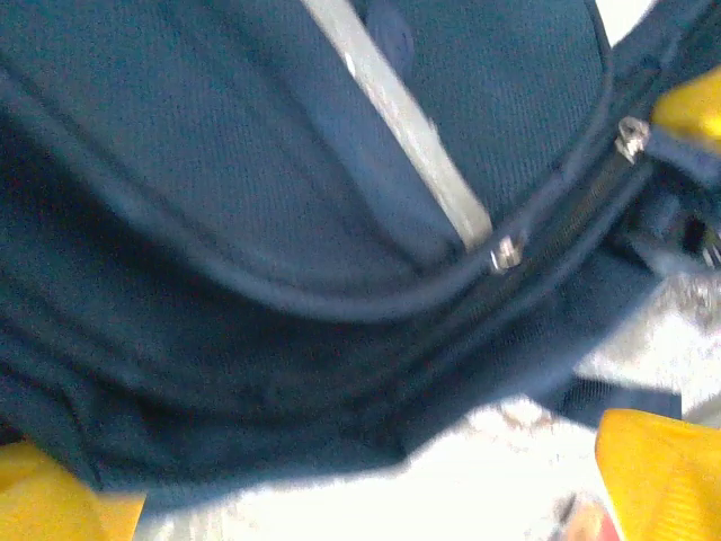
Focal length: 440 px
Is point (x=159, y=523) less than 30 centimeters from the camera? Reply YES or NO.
YES

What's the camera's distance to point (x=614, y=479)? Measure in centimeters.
8.8 centimeters.

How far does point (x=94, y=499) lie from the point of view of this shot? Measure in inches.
It's about 3.0 inches away.

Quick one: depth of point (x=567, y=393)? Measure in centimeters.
That's 20.1 centimeters.

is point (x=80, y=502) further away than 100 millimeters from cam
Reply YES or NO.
NO

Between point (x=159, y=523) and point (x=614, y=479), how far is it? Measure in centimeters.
It's about 11.4 centimeters.

